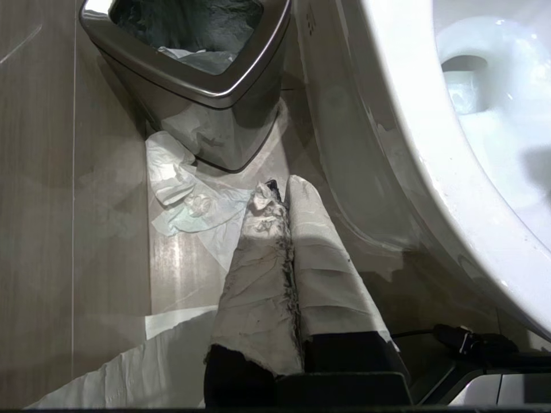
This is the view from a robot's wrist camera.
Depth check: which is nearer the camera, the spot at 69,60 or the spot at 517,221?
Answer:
Looks like the spot at 517,221.
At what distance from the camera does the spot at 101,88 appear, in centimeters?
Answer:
I'd say 53.1 cm.
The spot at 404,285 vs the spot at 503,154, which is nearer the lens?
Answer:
Going with the spot at 503,154.
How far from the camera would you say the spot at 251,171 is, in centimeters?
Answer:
Depth: 73.8 cm.
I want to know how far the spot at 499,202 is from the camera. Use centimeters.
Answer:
That's 29.5 cm.
